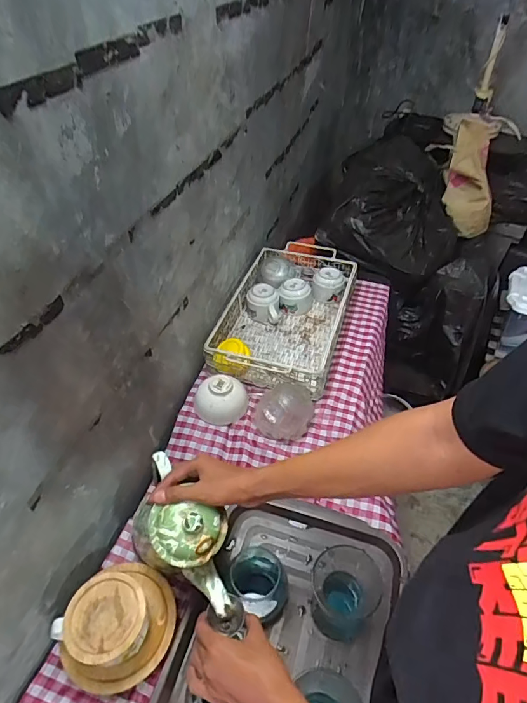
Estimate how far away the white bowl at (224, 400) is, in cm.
85.6
